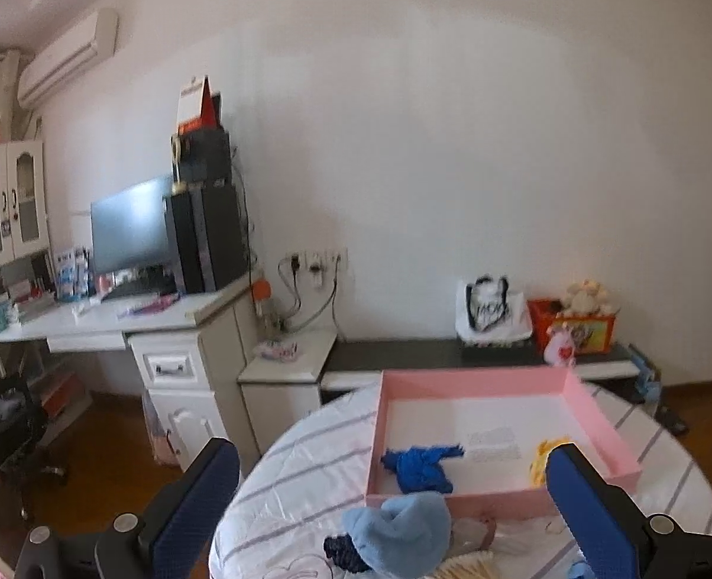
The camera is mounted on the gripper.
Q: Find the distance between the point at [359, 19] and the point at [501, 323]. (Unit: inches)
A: 65
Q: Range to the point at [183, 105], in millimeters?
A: 1684
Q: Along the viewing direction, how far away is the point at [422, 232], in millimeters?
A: 1756
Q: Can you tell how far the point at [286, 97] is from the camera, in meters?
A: 1.69
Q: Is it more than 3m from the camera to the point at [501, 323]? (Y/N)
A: N
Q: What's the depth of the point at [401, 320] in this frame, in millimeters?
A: 1884
